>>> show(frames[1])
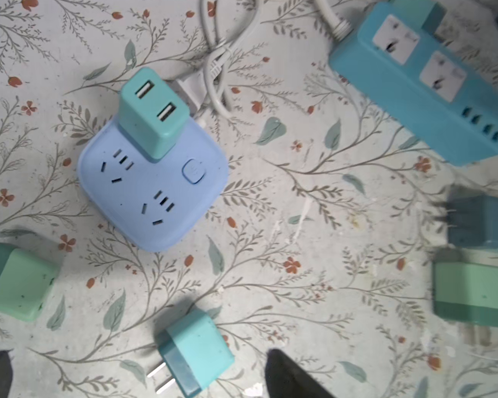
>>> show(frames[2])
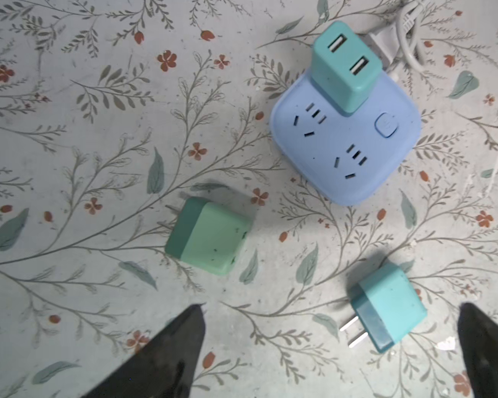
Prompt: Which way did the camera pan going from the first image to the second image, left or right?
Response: Left.

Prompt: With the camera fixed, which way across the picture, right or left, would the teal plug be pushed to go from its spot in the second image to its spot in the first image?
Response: Left.

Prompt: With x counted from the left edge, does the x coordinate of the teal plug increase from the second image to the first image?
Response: No.

